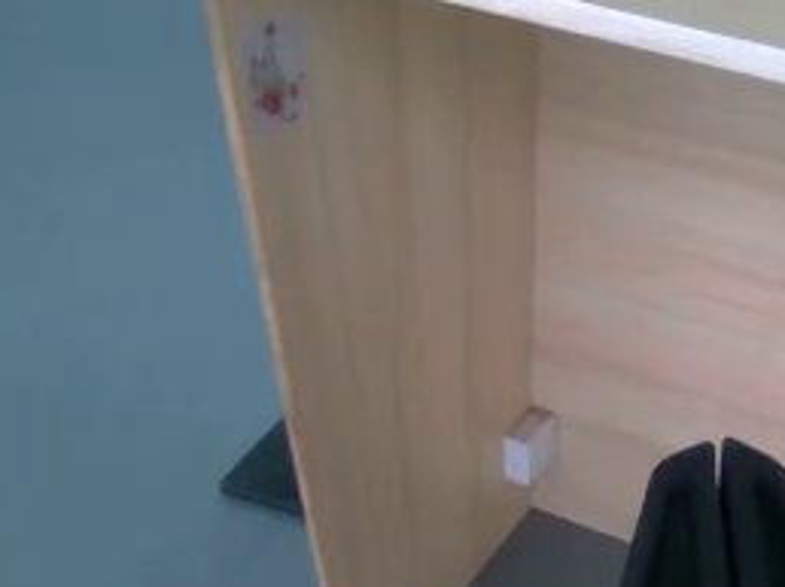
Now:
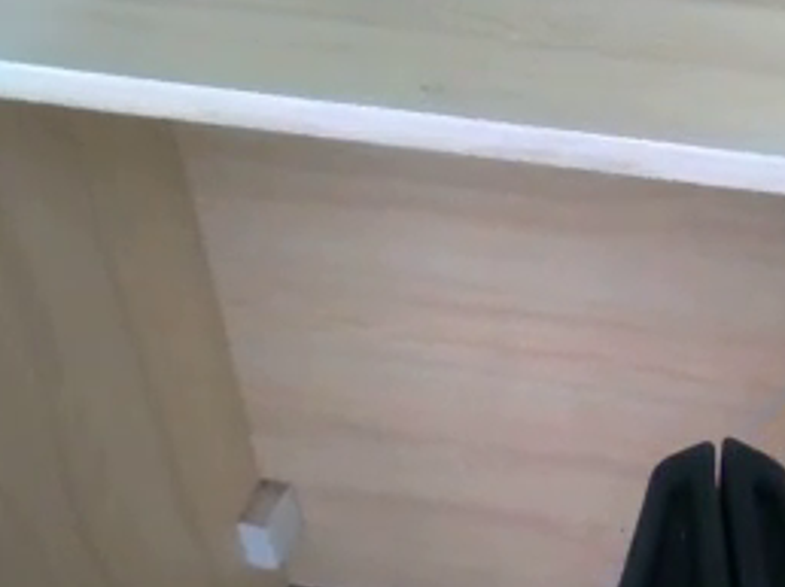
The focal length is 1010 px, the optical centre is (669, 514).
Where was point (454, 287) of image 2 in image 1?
[746, 254]
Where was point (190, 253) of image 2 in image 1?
[525, 189]
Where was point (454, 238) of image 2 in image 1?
[756, 209]
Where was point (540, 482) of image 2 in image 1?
[780, 451]
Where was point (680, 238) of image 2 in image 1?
out of view
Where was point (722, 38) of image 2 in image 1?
out of view
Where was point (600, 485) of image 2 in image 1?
out of view
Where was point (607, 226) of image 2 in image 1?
out of view
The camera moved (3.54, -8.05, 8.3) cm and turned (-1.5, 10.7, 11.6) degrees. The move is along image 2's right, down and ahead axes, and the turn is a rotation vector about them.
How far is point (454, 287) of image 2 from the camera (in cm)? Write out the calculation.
Same point in image 1: (746, 254)
Lens distortion: small
Corrected for the turn = (746, 254) rotated by (1.5, -10.7, -11.6) degrees = (500, 232)
Parallax in y = 232 - 287 = -55 px
Pixels from centre = 232 - 514 = -282 px
Depth = (focal length · move down - pixels from centre · move ahead) / parallax = (1010 · (-8.05) - (-282) · 8.3) / (-55) = (-8130.5 - (-2340.6)) / (-55) = -5789.9 / (-55) = 105.3 cm
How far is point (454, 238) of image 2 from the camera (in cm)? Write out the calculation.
Same point in image 1: (756, 209)
Lens distortion: small
Corrected for the turn = (756, 209) rotated by (1.5, -10.7, -11.6) degrees = (501, 185)
Parallax in y = 185 - 238 = -53 px
Pixels from centre = 185 - 514 = -329 px
Depth = (focal length · move down - pixels from centre · move ahead) / parallax = (1010 · (-8.05) - (-329) · 8.3) / (-53) = (-8130.5 - (-2730.7)) / (-53) = -5399.8 / (-53) = 101.9 cm
